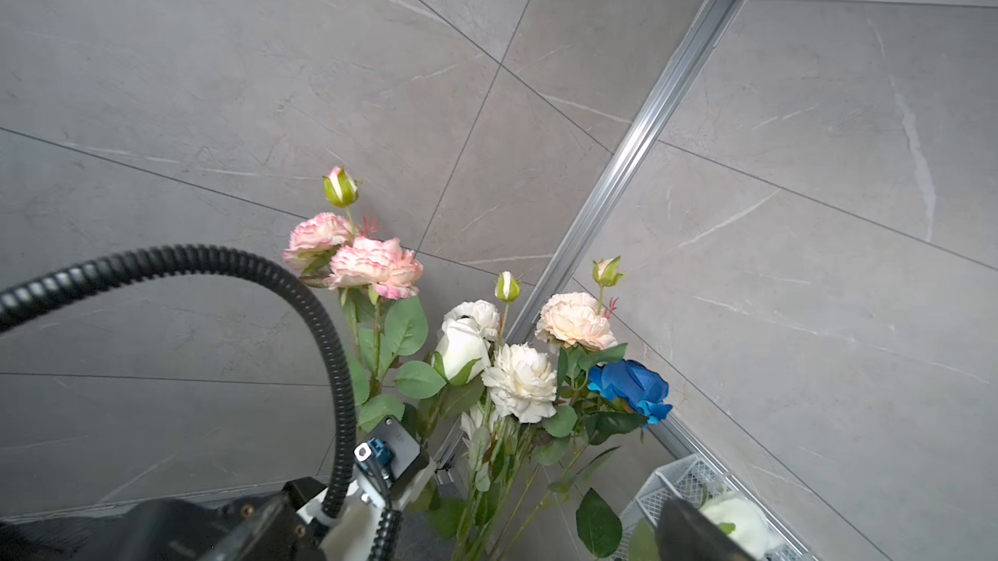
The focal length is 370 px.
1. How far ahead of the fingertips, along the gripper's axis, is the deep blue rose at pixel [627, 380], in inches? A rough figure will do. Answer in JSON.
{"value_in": 8}
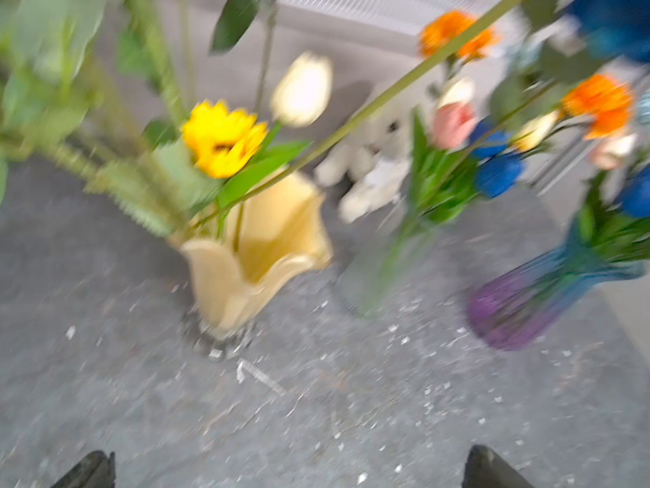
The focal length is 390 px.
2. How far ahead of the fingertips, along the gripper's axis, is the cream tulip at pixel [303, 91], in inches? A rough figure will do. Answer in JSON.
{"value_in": 9}
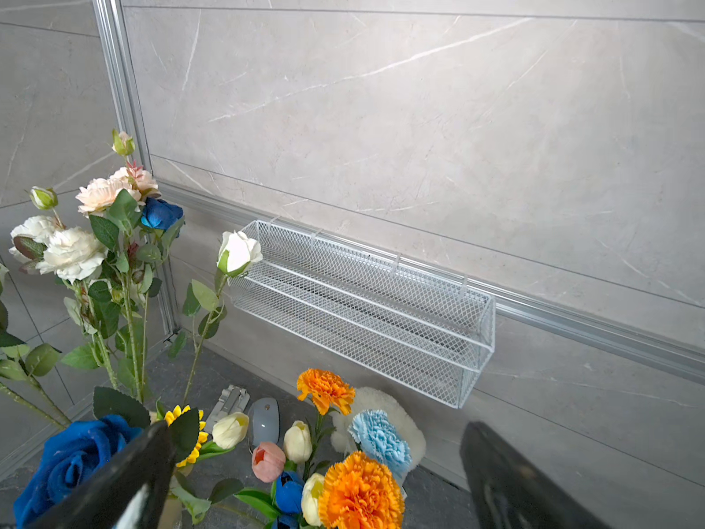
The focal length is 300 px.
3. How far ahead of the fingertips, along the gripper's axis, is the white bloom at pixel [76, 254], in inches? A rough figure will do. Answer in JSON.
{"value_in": 10}
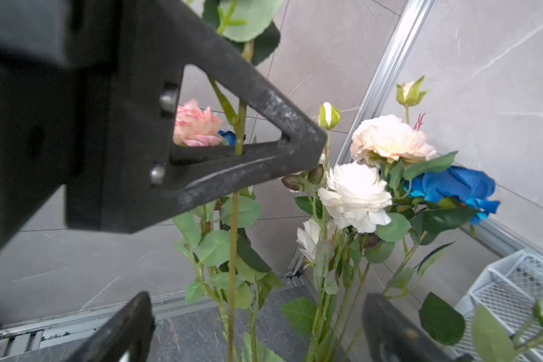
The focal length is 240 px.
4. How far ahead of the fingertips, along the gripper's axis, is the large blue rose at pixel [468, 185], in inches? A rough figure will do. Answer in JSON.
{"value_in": 6}
